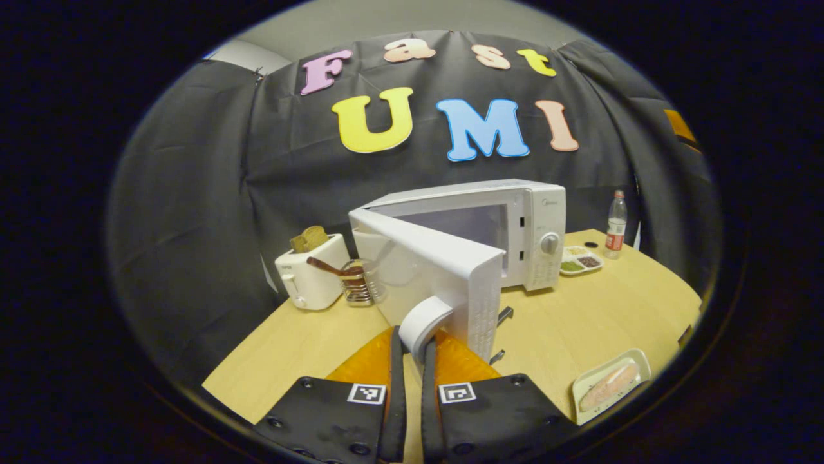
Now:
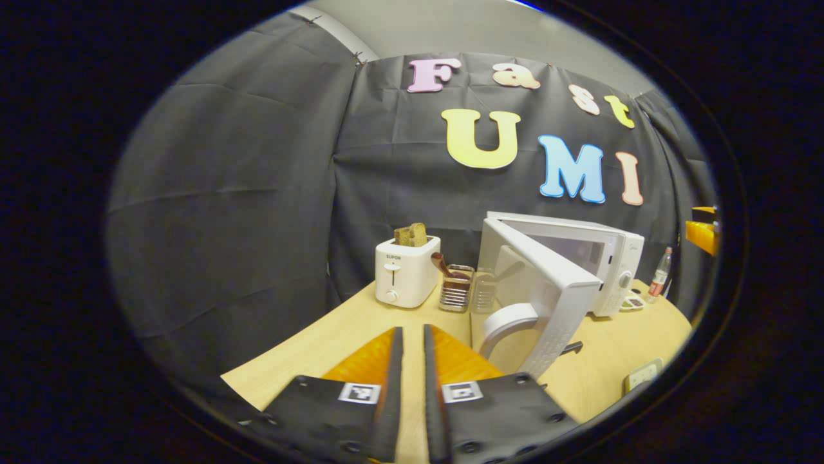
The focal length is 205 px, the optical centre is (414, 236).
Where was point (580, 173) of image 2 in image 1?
[492, 130]
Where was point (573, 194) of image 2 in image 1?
[488, 153]
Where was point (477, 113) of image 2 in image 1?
[367, 97]
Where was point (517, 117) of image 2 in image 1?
[409, 90]
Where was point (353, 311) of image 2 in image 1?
[277, 321]
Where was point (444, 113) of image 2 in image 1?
[334, 107]
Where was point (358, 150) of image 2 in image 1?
[263, 165]
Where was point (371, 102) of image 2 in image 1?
[269, 116]
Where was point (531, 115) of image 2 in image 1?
[428, 85]
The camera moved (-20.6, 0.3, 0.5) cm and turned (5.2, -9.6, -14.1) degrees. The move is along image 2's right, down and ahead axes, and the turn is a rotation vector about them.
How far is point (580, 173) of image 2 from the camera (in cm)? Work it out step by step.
Match in image 1: (492, 130)
Lens distortion: too large to triangulate
Depth by eye ≈ 65.9 cm
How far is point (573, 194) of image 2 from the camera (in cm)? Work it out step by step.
Match in image 1: (488, 153)
Lens distortion: too large to triangulate
Depth by eye ≈ 69.7 cm
